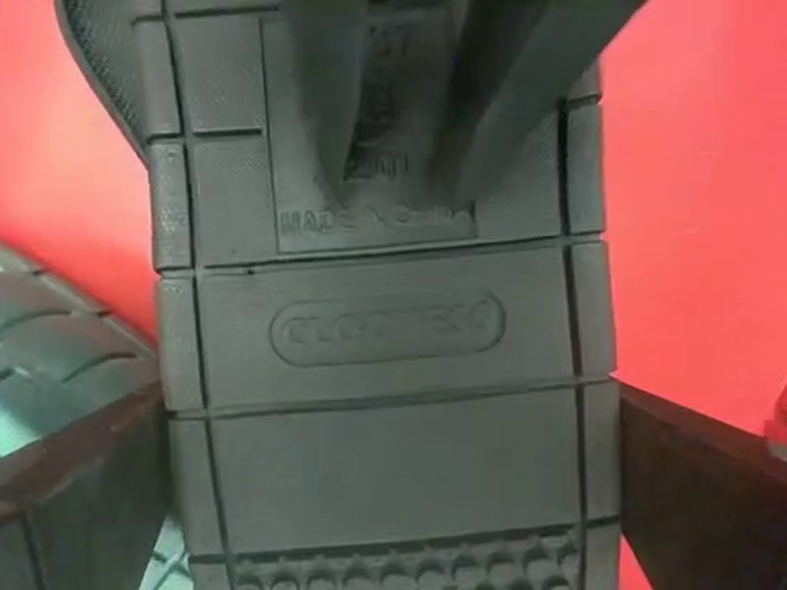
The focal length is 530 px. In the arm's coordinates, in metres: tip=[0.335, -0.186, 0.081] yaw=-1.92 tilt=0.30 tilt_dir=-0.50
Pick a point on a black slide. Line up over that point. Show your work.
Black slide: pixel (384, 408)
Spot straight below the gripper: (391, 388)
Error right in the picture ≈ -0.005 m
Error up in the picture ≈ 0.002 m
Picture right, in the arm's axes = (cos(yaw), sin(yaw)) = (cos(-1.92), sin(-1.92)) = (-0.342, -0.940)
Picture up, in the arm's axes = (-sin(yaw), cos(yaw)) = (0.940, -0.342)
Move = error right × picture right + error up × picture up = -0.005 × (-0.342, -0.940) + 0.002 × (0.940, -0.342) = (0.004, 0.004) m
Goal = tip + move = (0.335, -0.186) + (0.004, 0.004) = (0.339, -0.182) m
Length of the move = √(0.004² + 0.004²) = 0.006 m
Lined up already (within 0.02 m)? 0.006 < 0.02, so yes
